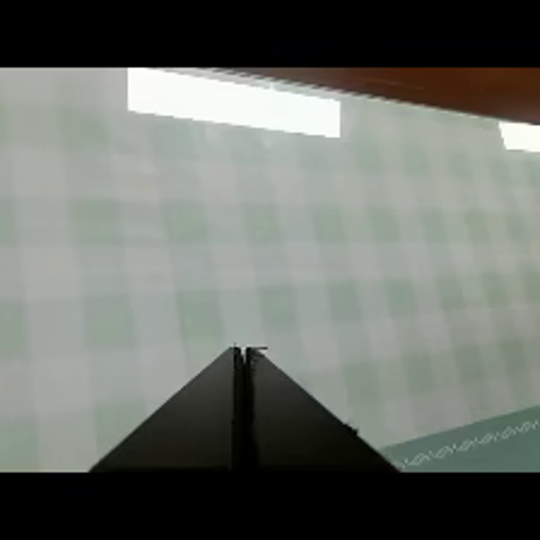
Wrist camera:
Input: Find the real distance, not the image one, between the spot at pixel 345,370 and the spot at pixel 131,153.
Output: 10.8 inches.
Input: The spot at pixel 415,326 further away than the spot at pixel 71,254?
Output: Yep.
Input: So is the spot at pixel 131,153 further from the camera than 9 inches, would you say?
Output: Yep.
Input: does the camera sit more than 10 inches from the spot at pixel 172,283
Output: Yep.
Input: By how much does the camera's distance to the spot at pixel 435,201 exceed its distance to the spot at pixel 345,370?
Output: 5.6 inches.
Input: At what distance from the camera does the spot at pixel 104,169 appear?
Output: 18.7 inches.
